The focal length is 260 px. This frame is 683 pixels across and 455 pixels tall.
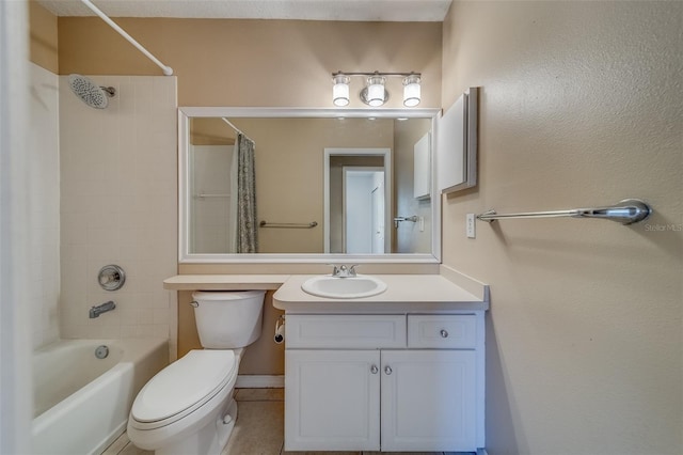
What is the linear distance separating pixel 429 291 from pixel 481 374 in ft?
1.32

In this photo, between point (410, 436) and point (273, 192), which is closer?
point (410, 436)

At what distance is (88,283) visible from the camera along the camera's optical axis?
1.67m

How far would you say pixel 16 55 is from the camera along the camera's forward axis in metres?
0.29

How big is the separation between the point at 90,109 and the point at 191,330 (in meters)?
1.53

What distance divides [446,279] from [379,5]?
1.69 meters

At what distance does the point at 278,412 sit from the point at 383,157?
168 cm

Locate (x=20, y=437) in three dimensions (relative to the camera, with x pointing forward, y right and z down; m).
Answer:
(0.29, -0.36, 0.23)

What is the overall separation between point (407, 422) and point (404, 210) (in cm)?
114

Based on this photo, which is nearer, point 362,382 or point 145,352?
point 362,382

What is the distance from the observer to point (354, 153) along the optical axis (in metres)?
1.72

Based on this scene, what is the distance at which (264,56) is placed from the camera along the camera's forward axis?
1.70 m

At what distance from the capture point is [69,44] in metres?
1.67

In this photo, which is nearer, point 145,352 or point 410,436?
point 410,436

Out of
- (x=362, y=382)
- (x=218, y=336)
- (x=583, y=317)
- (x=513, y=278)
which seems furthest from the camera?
(x=218, y=336)

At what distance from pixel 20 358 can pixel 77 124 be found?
2.04m

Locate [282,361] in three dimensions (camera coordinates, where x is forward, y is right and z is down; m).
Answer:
(1.76, -0.40, 0.90)

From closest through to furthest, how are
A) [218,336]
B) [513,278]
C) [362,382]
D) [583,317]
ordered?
[583,317]
[513,278]
[362,382]
[218,336]

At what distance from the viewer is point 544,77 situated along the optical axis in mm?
813

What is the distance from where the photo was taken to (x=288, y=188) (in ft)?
5.67

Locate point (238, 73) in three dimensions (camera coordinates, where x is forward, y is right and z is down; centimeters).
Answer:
(170, -67, -100)

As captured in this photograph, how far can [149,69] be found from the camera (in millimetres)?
1681

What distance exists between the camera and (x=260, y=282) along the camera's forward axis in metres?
1.51
